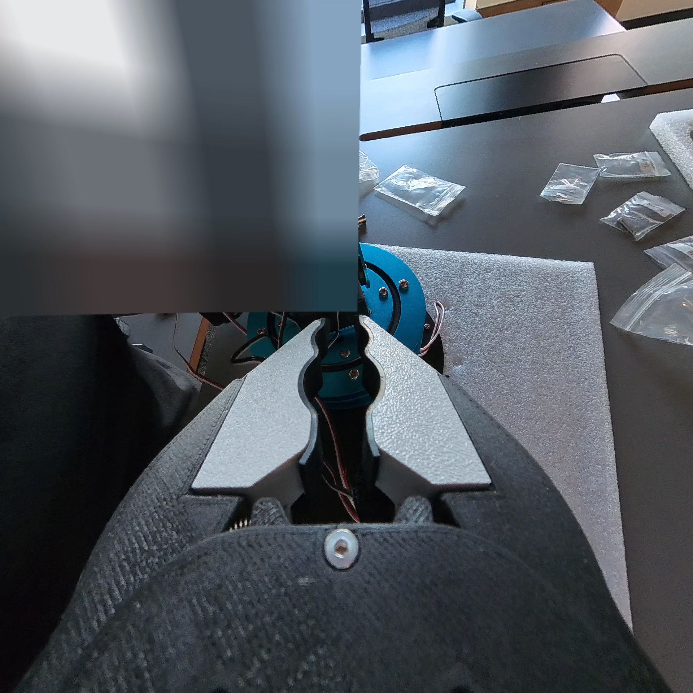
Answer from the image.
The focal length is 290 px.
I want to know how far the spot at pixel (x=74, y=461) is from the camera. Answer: approximately 19.4 cm
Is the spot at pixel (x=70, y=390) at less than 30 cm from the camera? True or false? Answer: true
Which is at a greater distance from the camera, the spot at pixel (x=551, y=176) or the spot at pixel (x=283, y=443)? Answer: the spot at pixel (x=551, y=176)
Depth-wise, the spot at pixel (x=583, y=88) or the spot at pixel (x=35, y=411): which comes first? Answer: the spot at pixel (x=35, y=411)
